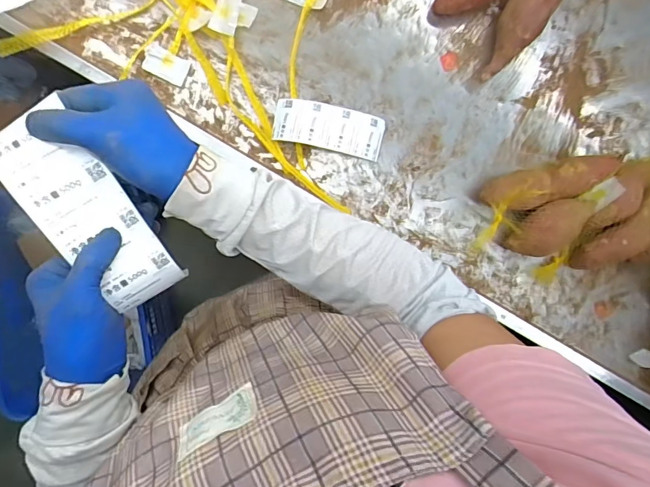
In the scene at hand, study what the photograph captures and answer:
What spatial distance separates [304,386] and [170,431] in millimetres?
92

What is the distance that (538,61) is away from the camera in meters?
0.593

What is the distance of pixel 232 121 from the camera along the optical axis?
0.600 metres

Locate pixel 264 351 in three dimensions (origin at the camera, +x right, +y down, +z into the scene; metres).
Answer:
(-0.046, 0.082, 0.328)

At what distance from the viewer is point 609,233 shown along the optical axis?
1.794 ft

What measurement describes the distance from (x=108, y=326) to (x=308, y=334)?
157 mm

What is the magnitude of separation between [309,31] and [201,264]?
0.992 metres

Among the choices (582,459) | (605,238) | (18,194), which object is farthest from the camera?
(605,238)

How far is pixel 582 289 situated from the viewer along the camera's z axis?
1.948ft

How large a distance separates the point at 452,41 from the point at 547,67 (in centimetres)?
13.2

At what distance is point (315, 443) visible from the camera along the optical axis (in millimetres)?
232

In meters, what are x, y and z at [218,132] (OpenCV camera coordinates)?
(-0.149, -0.154, 0.601)

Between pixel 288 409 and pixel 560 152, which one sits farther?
pixel 560 152

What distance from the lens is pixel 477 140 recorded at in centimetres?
59.9

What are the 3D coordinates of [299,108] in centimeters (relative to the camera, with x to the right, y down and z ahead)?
(-3.6, -18.3, 58.6)

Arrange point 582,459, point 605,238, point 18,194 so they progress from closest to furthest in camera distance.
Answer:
point 582,459 → point 18,194 → point 605,238

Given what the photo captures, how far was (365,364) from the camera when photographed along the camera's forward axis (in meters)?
0.285

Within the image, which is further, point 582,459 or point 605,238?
point 605,238

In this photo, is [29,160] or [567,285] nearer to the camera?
[29,160]

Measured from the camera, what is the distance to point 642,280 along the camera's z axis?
0.572 meters

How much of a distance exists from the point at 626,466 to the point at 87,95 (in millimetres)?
389

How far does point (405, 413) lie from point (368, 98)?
1.515ft

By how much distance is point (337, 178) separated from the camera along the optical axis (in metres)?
0.607
